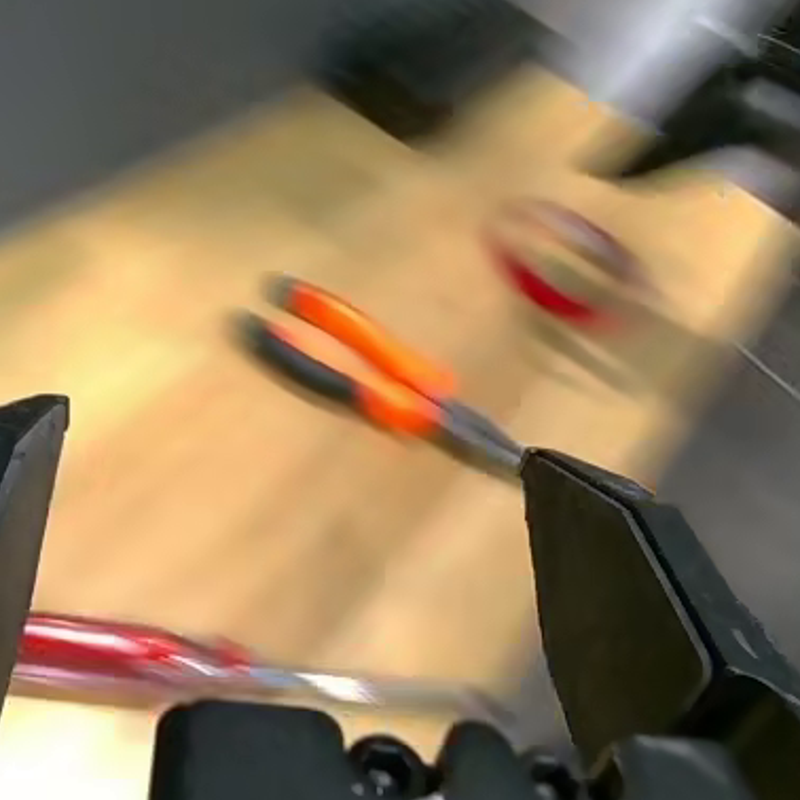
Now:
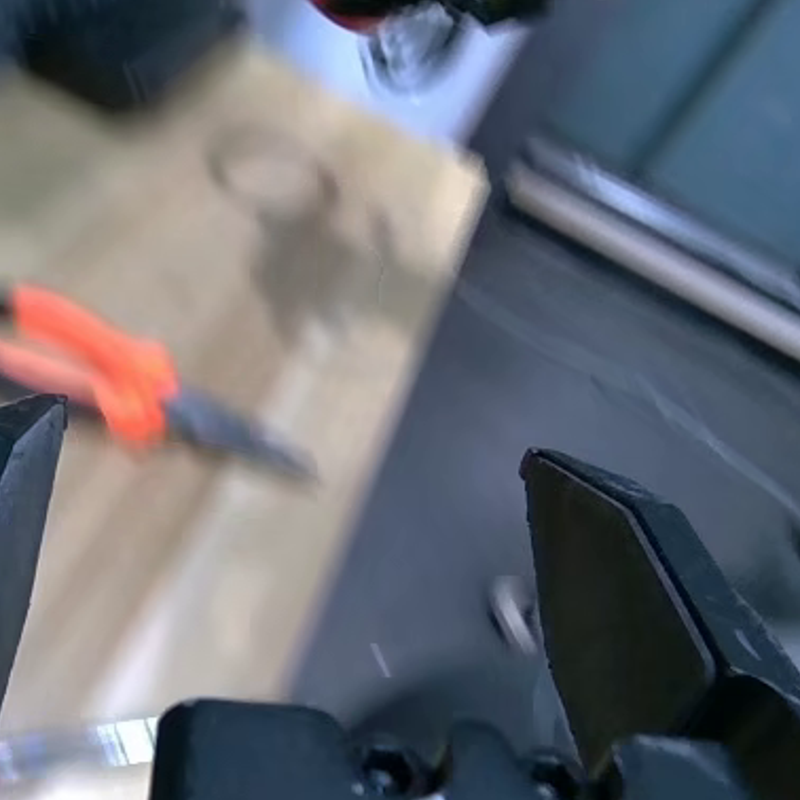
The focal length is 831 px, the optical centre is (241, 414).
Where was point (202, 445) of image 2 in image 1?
[453, 445]
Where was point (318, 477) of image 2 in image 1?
hidden
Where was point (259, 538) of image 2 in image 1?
[496, 539]
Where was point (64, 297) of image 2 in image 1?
[344, 298]
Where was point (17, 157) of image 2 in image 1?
[315, 169]
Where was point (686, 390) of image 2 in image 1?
out of view
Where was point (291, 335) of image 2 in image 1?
[549, 360]
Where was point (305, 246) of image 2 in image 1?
[574, 278]
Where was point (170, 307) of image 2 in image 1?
[437, 319]
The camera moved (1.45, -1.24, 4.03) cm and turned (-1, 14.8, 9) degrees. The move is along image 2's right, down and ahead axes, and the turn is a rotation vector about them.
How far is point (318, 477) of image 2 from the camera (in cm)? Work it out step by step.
Match in image 1: hidden, so can't triangulate
Estimated depth: about 35.8 cm
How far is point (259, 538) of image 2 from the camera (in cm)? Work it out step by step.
Match in image 1: (496, 539)
Lens distortion: small
Corrected for the turn = (496, 539) rotated by (1, -14.8, -9) degrees = (289, 496)
Disparity in y = 496 - 538 = -42 px
Pixels from centre = 496 - 414 = 82 px
Depth = (focal length * move down - pixels from centre * move ahead) / disparity = (831 * (-1.24) - 82 * 4.03) / (-42) = (-1030.44 - 330.46) / (-42) = -1360.9 / (-42) = 32.4 cm
